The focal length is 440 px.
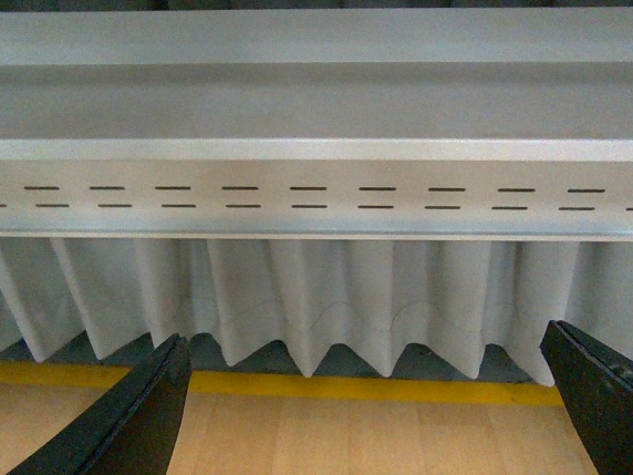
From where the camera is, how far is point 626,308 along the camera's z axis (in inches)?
27.72

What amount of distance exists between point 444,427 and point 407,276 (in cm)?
26.0

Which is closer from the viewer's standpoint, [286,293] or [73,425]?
[73,425]

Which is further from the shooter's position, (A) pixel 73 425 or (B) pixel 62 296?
(B) pixel 62 296

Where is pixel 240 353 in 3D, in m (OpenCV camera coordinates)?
(-0.129, 0.198, 0.750)

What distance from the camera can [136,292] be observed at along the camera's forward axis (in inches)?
32.32

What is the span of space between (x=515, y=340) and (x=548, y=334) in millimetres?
736

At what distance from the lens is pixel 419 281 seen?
797 mm

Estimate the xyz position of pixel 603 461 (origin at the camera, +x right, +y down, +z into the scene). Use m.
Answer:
(0.054, 0.042, 0.083)

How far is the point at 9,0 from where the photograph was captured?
579 millimetres

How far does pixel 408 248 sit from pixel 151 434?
2.410 ft

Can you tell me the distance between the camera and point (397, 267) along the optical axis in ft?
2.544

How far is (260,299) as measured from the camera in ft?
2.698

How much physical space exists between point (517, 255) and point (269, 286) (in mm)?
436

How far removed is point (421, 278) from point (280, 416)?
1.121 feet

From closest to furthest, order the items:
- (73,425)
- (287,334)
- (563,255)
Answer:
(73,425)
(563,255)
(287,334)

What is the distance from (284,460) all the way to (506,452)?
13.95 inches

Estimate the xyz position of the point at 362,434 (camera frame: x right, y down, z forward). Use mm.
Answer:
(76, 326, 727)

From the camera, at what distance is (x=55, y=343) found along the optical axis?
29.62 inches

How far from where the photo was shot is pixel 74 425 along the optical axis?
72 mm

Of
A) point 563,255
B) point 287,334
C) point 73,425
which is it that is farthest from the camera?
point 287,334

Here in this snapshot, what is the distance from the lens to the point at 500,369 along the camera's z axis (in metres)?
0.755
